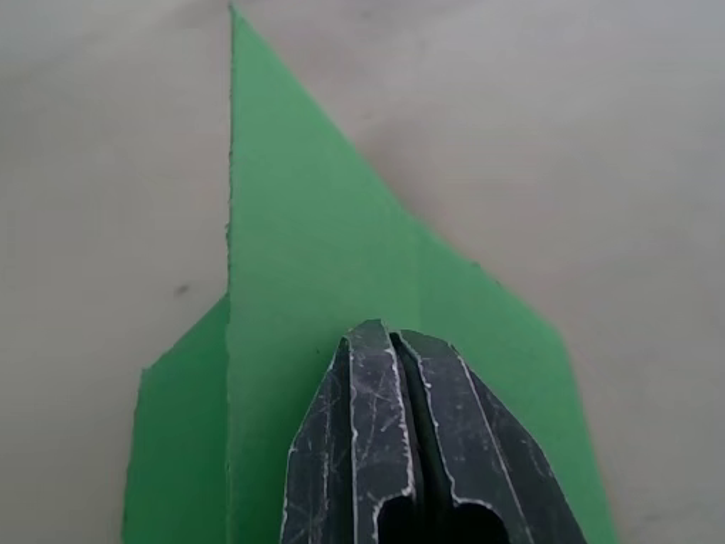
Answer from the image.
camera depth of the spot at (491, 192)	139 millimeters
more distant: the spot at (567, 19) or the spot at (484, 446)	The spot at (567, 19)
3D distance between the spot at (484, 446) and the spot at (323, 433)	19 millimeters
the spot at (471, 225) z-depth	136 millimeters
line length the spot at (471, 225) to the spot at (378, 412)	78 millimeters
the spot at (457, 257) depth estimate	130 millimeters
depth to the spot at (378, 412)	66 millimeters
